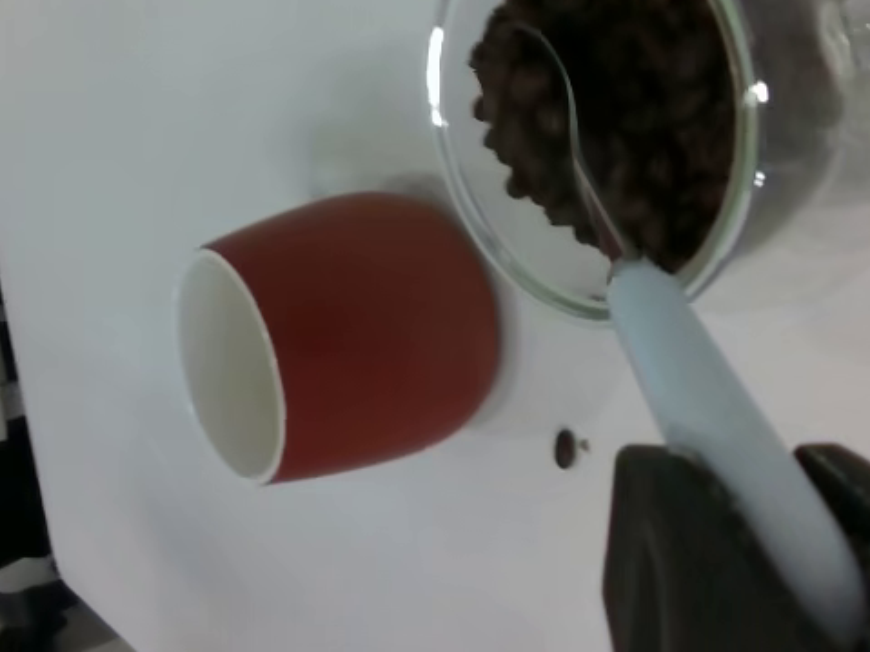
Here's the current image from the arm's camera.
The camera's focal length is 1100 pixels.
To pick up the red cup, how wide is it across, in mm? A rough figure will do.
111 millimetres
